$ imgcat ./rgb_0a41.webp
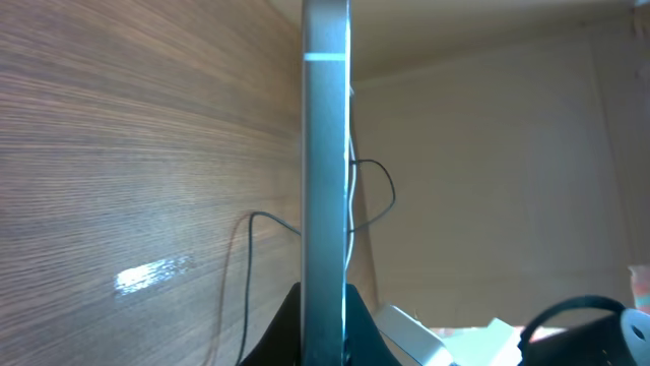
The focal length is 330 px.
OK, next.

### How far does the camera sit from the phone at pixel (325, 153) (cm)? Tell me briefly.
It's 6.2 cm away.

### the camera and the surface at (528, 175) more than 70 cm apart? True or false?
True.

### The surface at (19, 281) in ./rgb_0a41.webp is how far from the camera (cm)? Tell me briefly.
Its depth is about 18.9 cm.

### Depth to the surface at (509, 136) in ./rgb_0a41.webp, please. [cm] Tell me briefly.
89.0 cm.

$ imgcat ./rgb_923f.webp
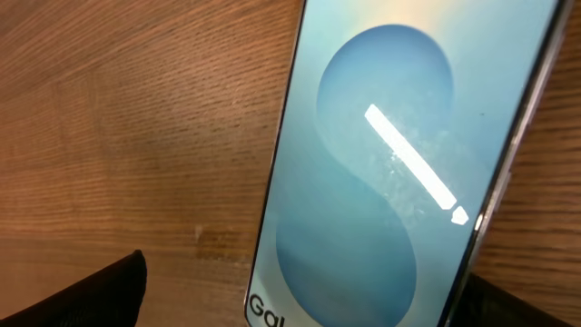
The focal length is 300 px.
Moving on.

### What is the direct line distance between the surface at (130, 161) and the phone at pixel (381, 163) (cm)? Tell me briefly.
13.2 cm

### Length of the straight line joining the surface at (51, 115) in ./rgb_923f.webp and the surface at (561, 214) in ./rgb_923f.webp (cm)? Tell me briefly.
About 25.6 cm apart.

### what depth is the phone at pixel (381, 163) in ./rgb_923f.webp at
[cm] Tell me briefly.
9.3 cm or so.

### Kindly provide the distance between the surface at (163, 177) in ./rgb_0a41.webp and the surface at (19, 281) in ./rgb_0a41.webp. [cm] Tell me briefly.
Close to 12.9 cm.

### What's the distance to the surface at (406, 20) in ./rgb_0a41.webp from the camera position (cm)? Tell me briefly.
Its depth is about 72.2 cm.

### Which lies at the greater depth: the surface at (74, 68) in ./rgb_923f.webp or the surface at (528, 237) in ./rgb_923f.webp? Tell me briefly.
The surface at (74, 68) in ./rgb_923f.webp is farther.

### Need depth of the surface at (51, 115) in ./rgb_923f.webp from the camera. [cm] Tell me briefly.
The depth is 18.8 cm.

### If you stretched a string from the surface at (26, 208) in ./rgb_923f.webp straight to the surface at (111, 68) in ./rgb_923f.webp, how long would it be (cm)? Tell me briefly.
It's about 13.9 cm.

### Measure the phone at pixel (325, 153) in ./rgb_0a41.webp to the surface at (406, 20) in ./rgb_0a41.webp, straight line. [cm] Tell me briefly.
About 77.0 cm.

